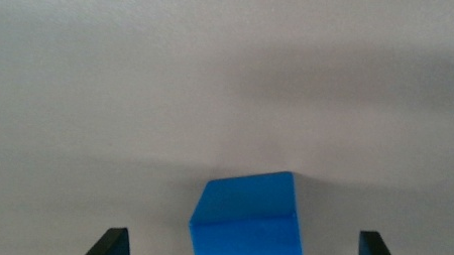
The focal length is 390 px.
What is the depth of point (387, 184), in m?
0.222
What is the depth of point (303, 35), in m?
0.206
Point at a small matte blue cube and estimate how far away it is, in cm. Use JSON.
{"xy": [249, 243], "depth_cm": 17.7}
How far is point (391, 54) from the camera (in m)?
0.207
